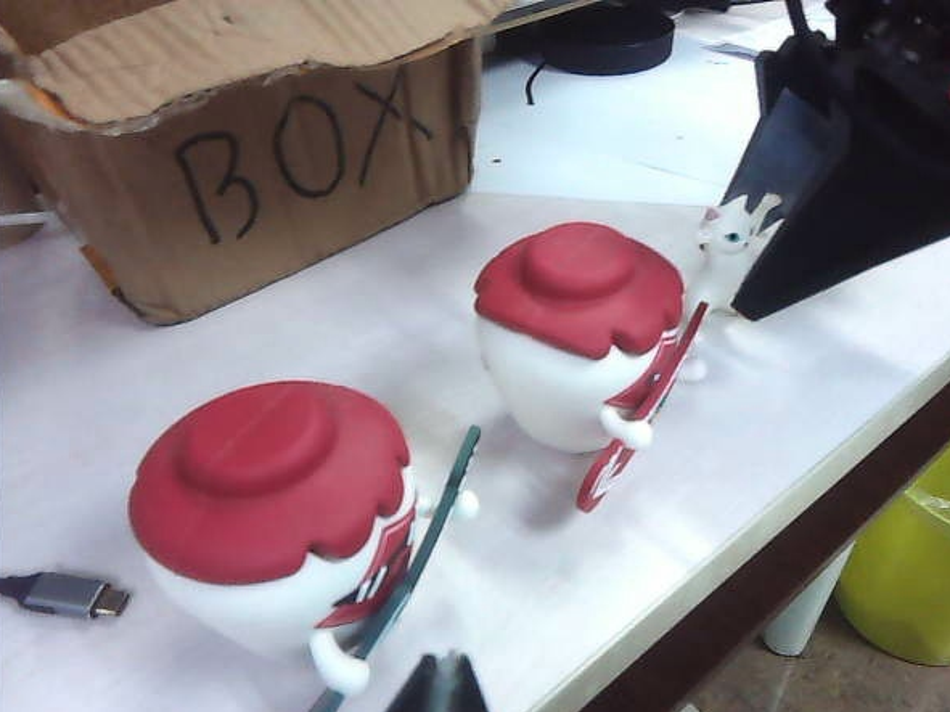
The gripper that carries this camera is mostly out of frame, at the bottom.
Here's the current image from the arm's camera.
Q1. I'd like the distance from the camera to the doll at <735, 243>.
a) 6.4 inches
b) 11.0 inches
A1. b

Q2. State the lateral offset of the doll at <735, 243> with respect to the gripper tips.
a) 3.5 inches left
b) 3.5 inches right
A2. b

